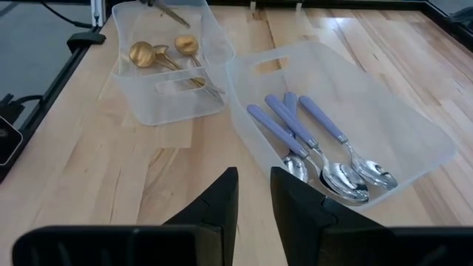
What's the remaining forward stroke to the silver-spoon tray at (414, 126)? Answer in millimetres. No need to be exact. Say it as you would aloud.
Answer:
two hundred twenty-seven millimetres
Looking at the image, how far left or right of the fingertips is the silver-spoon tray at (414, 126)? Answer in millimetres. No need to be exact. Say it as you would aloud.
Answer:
two hundred forty-five millimetres right
